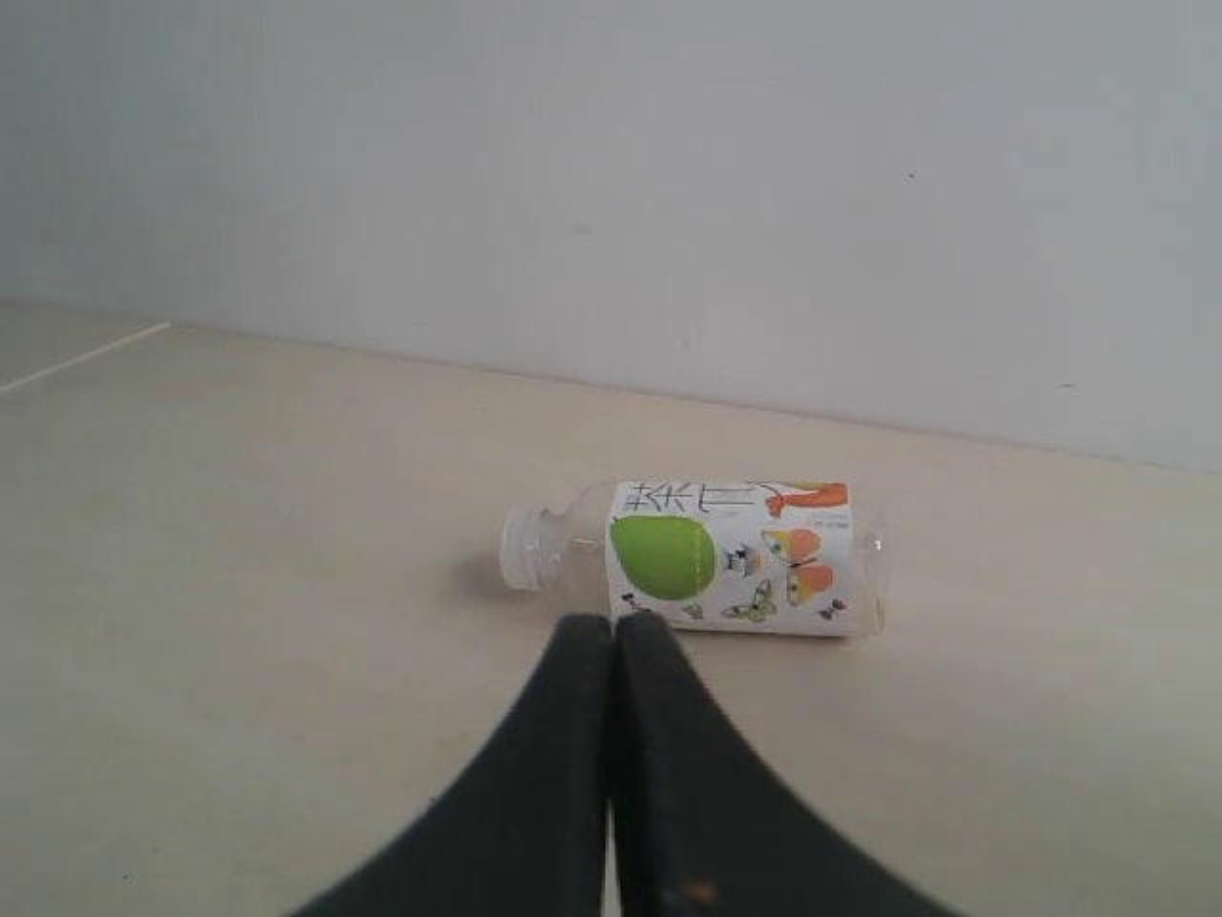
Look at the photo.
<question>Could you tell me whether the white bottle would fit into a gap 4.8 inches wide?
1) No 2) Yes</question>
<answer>2</answer>
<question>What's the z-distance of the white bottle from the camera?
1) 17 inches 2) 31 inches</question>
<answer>1</answer>
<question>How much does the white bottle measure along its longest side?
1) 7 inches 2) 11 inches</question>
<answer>1</answer>
